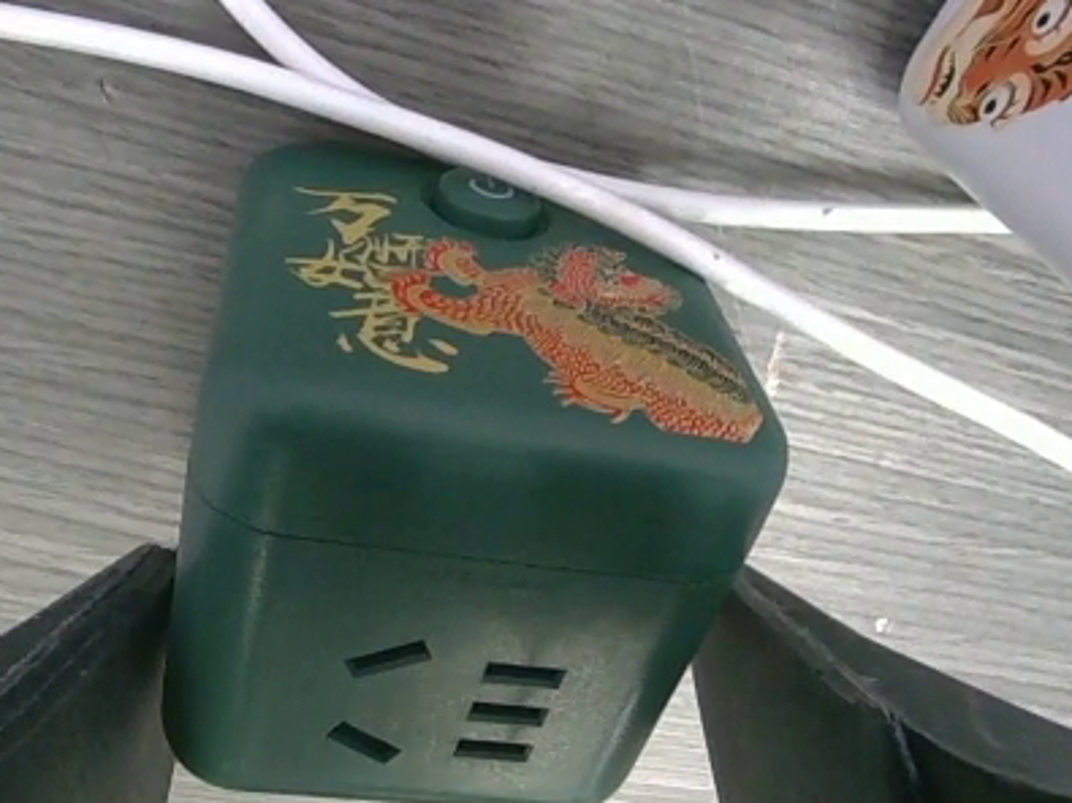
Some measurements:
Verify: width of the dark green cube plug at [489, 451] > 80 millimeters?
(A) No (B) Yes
A
